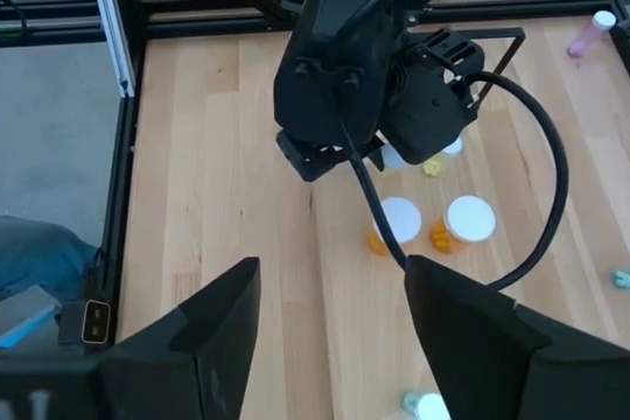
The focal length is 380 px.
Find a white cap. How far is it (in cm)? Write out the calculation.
Pixel: (470, 216)
Edge pixels: (453, 202), (488, 236)
Size in pixels = sqrt((488 - 453)**2 + (236 - 202)**2) = 49 px
Real size ~ 4.4 cm
Depth = focal length * real size / size in pixels = 380 * 4.4 / 49 = 34.1 cm
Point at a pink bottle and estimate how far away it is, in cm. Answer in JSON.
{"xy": [602, 22], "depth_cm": 50.3}
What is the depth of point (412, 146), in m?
0.255
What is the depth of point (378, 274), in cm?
40.4
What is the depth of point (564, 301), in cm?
43.2
